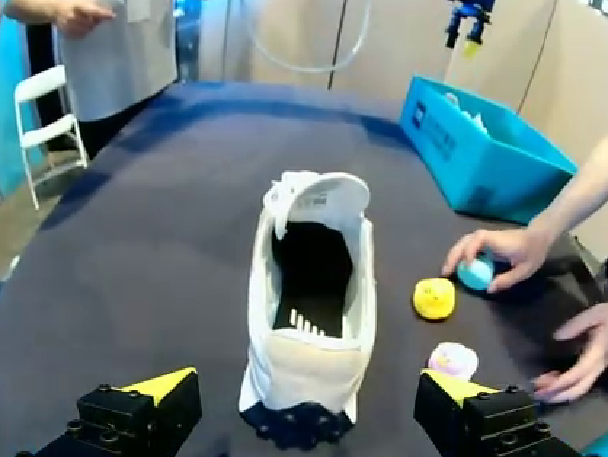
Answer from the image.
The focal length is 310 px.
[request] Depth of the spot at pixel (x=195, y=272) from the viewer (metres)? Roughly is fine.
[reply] ~0.31 m
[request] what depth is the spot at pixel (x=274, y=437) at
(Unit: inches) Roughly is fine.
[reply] ~8 in
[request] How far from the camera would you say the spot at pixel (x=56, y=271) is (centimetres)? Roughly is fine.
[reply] ~28 cm
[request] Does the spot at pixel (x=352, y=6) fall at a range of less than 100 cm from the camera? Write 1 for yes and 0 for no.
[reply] 0
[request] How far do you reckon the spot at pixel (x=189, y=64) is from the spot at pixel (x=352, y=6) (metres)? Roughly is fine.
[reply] ~1.17 m
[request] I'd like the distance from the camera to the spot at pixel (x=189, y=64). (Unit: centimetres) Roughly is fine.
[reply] ~186 cm
